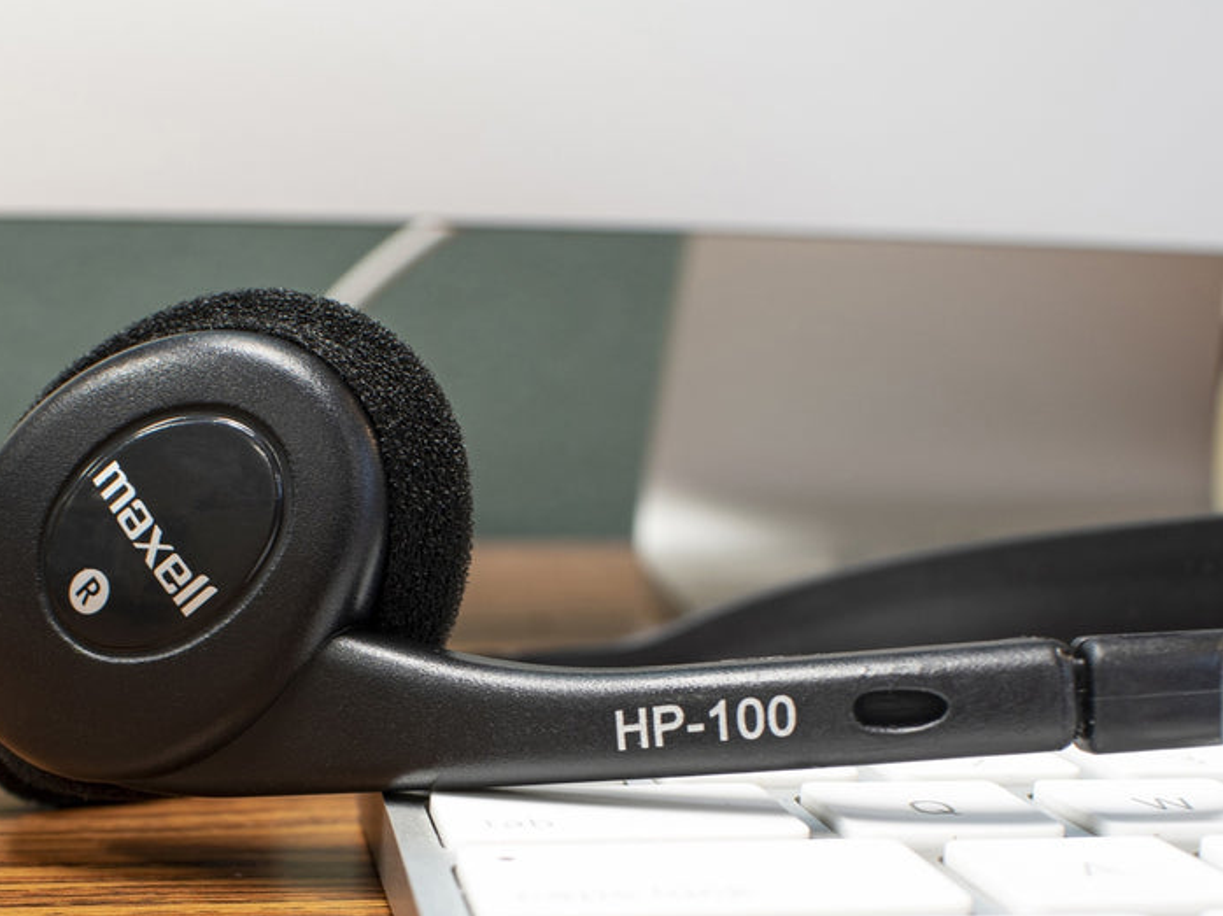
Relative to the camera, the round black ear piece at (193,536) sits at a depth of 21 cm.
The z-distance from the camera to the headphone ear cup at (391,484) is 21 cm.
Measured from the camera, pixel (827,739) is 21 cm away.
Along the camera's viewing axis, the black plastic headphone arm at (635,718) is 21 cm out.
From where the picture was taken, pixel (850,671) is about 21 cm away.
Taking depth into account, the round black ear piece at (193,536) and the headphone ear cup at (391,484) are 2 cm apart.
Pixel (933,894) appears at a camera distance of 19 cm.
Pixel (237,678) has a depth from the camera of 21 cm.
